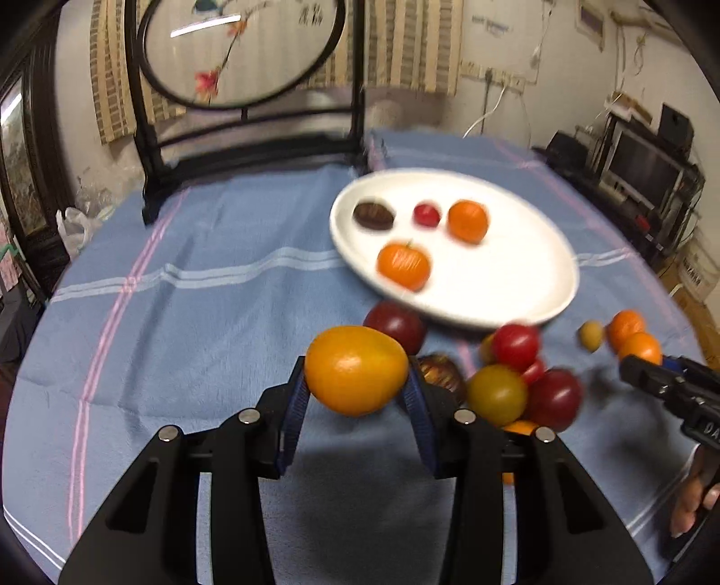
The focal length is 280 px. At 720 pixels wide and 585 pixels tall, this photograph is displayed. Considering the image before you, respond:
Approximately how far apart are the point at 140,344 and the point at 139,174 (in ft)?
3.857

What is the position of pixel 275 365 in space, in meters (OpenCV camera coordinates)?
(-0.056, 0.048, 0.180)

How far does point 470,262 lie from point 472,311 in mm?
65

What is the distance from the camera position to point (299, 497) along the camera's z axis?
0.122 m

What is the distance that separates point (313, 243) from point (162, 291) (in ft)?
0.526

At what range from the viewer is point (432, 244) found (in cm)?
26.8

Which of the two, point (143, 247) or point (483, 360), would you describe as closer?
point (483, 360)

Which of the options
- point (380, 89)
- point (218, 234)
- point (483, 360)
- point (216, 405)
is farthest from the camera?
point (380, 89)

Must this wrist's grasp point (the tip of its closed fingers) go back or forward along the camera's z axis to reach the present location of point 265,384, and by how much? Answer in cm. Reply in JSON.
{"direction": "forward", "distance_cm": 3.9}

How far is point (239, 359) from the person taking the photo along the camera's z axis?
0.181 m

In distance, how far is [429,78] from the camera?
0.731 meters

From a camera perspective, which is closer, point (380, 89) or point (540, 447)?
point (540, 447)

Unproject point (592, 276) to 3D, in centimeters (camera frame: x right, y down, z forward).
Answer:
(29.4, -2.4, 25.0)

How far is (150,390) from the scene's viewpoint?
0.154 metres

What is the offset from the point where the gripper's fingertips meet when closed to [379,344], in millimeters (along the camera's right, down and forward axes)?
(9, -16, -28)

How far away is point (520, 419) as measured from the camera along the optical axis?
0.133 meters

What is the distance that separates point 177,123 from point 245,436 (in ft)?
3.994

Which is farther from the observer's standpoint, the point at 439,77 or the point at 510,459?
the point at 439,77

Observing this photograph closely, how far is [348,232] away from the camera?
0.844 ft

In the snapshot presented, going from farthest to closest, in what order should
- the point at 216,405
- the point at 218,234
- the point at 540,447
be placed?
the point at 218,234 → the point at 216,405 → the point at 540,447

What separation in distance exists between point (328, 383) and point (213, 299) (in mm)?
172

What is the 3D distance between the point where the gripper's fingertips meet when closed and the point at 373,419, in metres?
0.050

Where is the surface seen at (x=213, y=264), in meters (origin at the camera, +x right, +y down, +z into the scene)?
(-0.143, -0.032, 0.250)

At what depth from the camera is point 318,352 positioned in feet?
0.330

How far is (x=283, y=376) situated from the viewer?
175mm

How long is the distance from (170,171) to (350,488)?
19.00 inches

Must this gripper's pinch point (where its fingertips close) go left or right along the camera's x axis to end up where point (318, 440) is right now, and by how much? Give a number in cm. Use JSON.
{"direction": "left", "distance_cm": 2.2}
